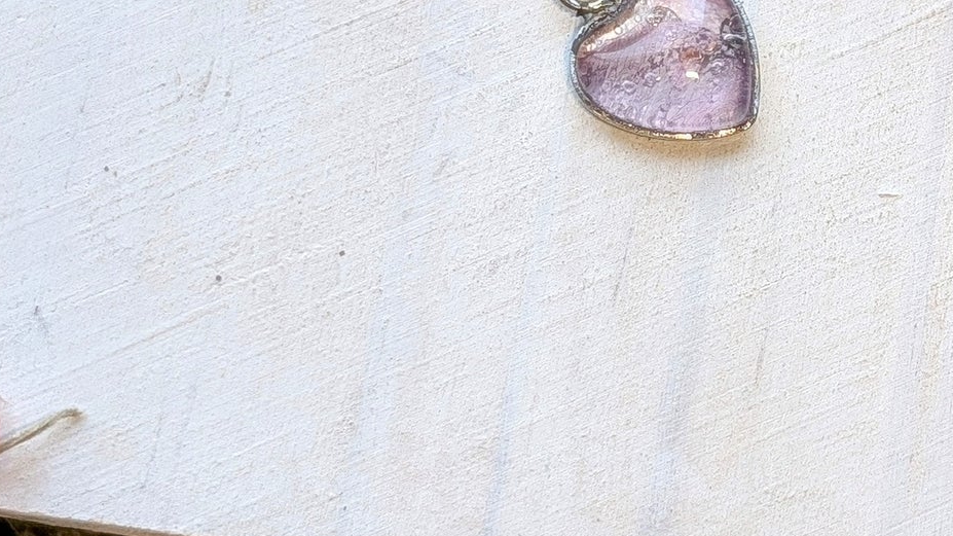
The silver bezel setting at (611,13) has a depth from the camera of 6.1 inches.
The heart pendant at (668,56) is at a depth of 6.1 inches.
